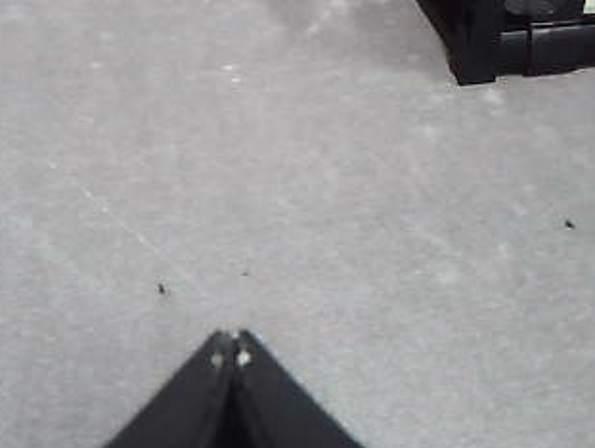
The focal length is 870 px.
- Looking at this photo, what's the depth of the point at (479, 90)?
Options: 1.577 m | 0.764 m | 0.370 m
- 0.370 m
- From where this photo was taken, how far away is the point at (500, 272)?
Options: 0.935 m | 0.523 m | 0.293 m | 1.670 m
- 0.293 m
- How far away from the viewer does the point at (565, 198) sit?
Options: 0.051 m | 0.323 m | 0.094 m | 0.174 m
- 0.323 m
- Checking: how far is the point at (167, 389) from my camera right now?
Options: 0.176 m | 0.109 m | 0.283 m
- 0.109 m
